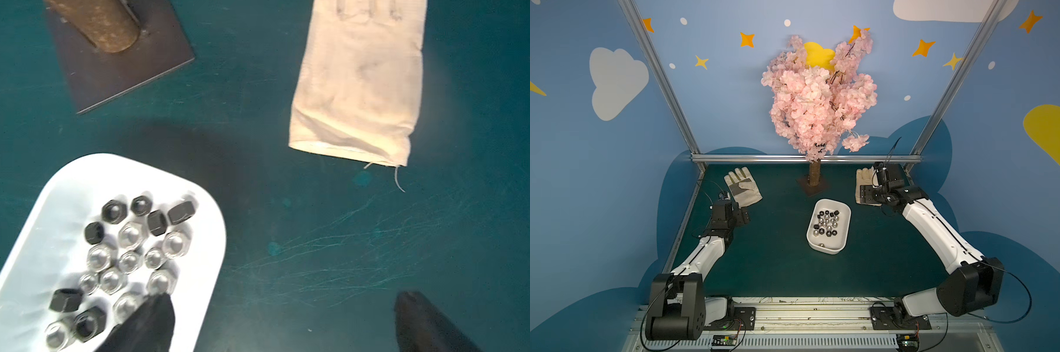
[request] How much more forward travel do the fingers need to be level with the box near 10,329, in mm?
[reply] 98 millimeters.
[request] In the wrist cam view, is the box near 10,329 up or down from where the gripper points, and by how much, in mm?
[reply] Down 148 millimeters.
[request] In this wrist-cam shot, is the box near 10,329 on the left or the right side of the fingers?
[reply] Left.
